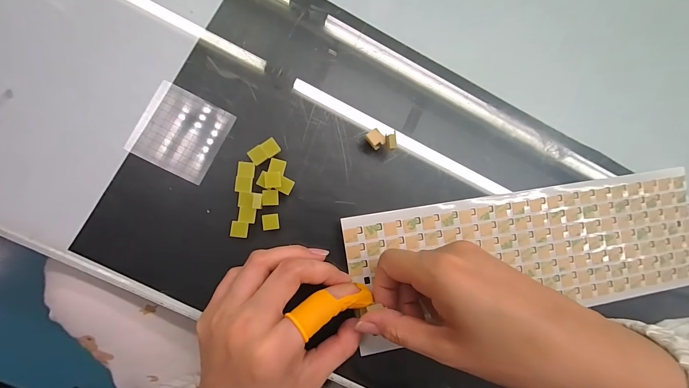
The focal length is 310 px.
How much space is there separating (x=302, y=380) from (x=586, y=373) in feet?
0.475

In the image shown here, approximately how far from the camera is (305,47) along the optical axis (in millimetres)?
972

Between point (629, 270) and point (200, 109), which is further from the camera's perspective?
point (200, 109)

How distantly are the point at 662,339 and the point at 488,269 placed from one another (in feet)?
0.341

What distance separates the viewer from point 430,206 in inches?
9.04

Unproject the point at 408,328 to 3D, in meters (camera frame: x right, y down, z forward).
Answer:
(0.036, 0.076, 0.176)

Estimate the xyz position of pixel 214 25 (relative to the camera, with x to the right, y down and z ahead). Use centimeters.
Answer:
(-35.7, -46.3, 85.6)

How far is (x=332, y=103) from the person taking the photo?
87.7 centimetres

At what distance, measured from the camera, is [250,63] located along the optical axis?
0.846 m

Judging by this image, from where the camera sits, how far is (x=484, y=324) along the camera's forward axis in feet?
0.488

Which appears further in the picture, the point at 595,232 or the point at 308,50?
the point at 308,50

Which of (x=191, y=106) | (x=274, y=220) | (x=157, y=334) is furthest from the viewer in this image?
(x=191, y=106)

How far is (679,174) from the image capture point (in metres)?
0.256

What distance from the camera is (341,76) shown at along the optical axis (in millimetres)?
1018

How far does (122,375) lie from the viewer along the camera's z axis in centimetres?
24.4

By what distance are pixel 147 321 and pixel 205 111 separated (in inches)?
91.02

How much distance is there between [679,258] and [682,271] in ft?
0.033

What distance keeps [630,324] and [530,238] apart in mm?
74

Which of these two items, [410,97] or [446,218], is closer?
[446,218]

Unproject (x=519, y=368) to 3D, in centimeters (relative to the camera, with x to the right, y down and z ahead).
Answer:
(8.0, 8.0, 14.3)

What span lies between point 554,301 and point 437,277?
2.42 inches

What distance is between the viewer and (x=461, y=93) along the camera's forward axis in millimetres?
948

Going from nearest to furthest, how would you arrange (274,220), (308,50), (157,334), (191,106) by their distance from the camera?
(274,220) < (157,334) < (308,50) < (191,106)
